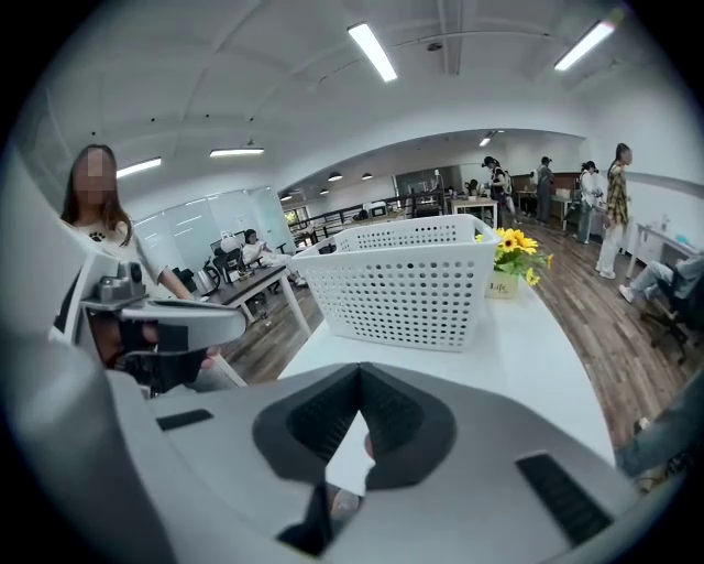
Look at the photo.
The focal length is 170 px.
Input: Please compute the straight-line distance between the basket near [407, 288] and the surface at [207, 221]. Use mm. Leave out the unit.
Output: 4870
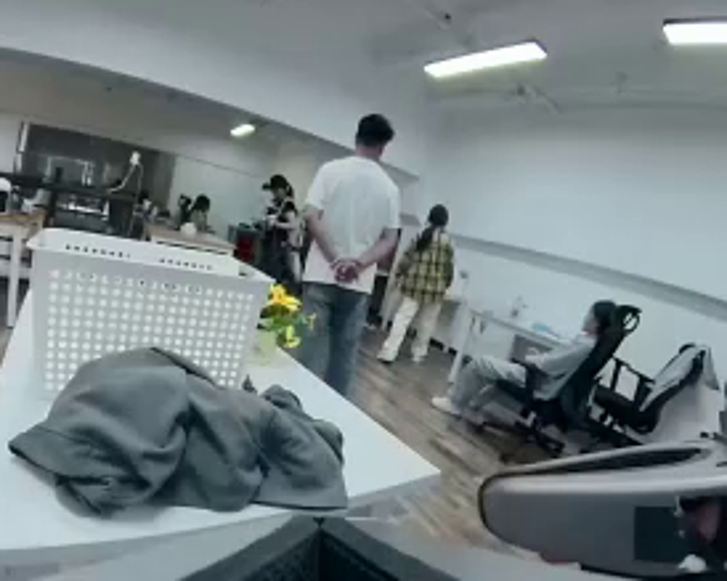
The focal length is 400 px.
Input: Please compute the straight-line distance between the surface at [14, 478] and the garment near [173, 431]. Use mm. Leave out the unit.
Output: 178
